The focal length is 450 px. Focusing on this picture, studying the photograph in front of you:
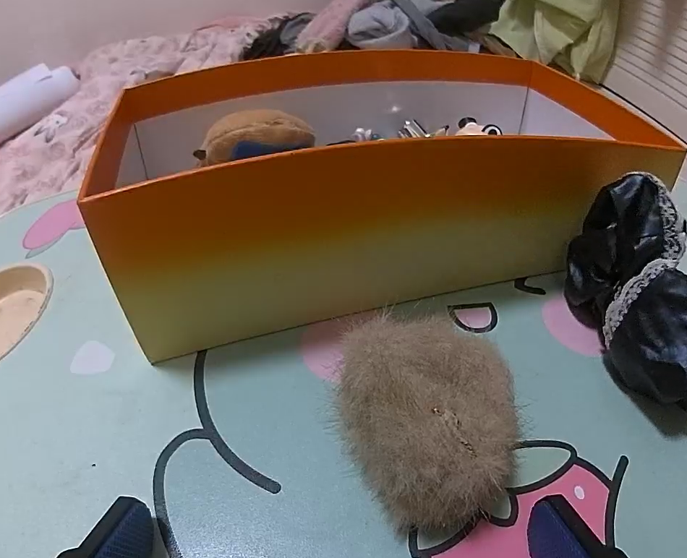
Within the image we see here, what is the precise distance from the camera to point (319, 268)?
0.457ft

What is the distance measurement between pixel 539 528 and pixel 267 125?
0.599 feet

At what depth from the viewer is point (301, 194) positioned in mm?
120

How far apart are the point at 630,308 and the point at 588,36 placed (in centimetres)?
104.8

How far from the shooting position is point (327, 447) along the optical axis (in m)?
0.119

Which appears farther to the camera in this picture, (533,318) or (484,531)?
(533,318)

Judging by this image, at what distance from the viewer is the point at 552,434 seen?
0.400 ft

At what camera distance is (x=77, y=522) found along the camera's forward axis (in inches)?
3.81

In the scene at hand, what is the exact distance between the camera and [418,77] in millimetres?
239

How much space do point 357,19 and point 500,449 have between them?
3.174 feet

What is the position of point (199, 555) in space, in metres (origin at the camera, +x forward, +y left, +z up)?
(0.093, 0.038, -0.069)

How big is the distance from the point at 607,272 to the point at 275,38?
3.373ft

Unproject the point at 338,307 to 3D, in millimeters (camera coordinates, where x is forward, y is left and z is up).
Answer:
(155, 2, -10)

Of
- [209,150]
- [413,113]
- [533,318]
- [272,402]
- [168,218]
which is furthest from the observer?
[413,113]

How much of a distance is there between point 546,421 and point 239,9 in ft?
4.511

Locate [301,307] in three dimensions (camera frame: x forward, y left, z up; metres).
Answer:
(0.149, 0.014, -0.009)

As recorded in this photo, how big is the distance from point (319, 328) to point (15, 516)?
0.122 metres

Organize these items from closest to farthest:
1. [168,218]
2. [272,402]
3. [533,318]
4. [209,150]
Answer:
[168,218], [272,402], [533,318], [209,150]

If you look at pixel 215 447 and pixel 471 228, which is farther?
pixel 471 228

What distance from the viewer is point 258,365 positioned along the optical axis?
14.3 cm

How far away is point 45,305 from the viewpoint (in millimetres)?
168

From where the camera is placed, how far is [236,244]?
0.123 metres

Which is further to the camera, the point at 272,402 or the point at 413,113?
the point at 413,113
